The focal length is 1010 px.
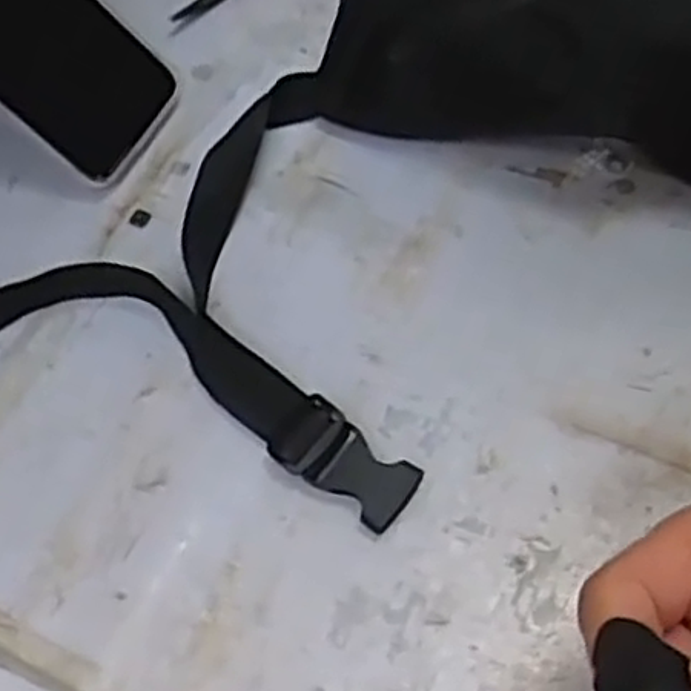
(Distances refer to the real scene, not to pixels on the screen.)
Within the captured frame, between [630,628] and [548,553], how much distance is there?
0.510 ft

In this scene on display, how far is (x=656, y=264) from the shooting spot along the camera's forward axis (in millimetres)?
460

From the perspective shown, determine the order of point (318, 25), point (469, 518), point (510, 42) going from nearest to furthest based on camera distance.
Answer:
1. point (469, 518)
2. point (510, 42)
3. point (318, 25)

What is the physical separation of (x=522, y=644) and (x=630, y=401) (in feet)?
0.38

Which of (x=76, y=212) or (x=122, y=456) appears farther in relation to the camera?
(x=76, y=212)

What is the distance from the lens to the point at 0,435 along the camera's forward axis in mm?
427

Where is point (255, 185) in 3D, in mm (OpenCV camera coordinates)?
(-43, -75, 492)

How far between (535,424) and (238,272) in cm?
15.0

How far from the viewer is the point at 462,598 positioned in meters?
0.38

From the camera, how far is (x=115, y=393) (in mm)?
435

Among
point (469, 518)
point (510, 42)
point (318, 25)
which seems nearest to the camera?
point (469, 518)

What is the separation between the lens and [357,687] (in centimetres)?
36.6

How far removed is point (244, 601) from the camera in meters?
0.38

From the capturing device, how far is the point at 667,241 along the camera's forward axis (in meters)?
0.47

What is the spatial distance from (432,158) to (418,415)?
0.457ft

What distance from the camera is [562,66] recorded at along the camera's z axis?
0.45m

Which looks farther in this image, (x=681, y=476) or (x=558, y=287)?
(x=558, y=287)

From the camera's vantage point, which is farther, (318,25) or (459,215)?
(318,25)

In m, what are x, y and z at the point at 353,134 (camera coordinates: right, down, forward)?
(0.004, -0.102, 0.508)

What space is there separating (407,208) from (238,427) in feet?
0.45

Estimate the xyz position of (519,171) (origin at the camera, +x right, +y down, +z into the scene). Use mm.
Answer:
(83, -82, 493)

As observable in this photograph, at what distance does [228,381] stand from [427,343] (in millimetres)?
87

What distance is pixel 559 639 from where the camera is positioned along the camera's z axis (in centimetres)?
37.1
